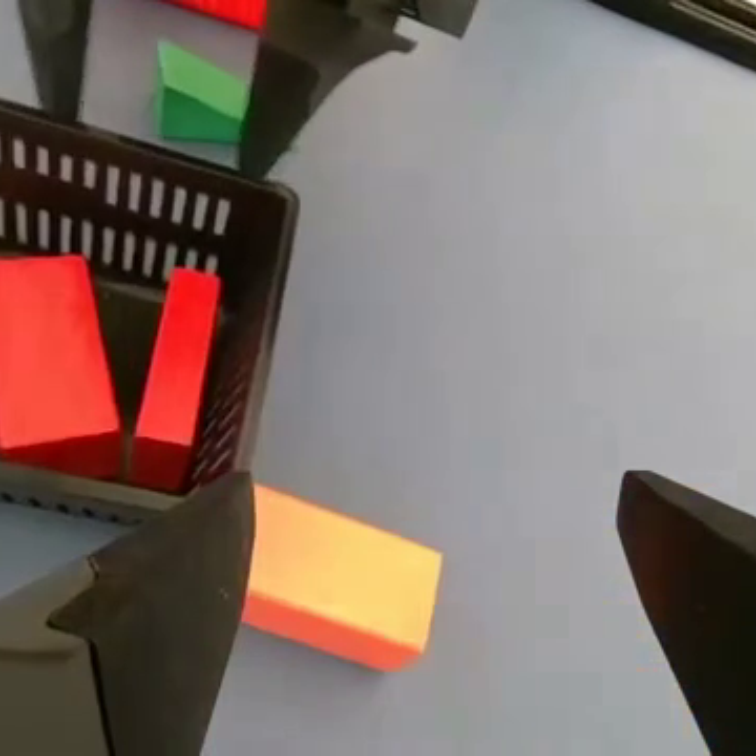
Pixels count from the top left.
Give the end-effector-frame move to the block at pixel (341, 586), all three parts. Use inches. Left: 1 inch, then down: 2 inches, then forward: 2 inches
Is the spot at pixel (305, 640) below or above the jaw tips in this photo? Below
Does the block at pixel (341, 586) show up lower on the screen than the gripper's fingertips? Yes
